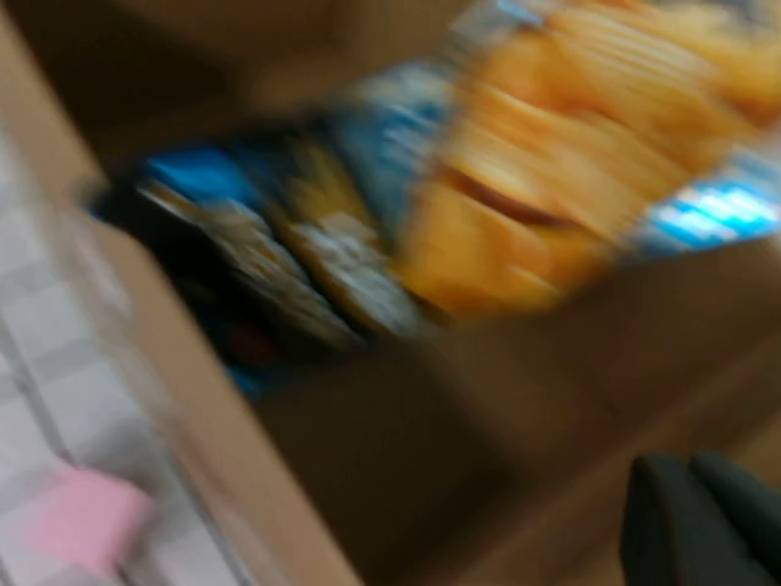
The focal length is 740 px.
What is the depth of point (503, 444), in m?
0.363
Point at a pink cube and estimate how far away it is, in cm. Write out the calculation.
Pixel: (93, 513)
Edges: (46, 499), (131, 540)
Apparent size = √((131 − 46)² + (540 − 499)²) = 94 px
Physical size ≈ 3.7 cm
Distance = focal length × physical size ÷ apparent size = 740 × 3.7 ÷ 94 = 29.1 cm
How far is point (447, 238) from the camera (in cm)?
22.4
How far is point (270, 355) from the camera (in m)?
0.239
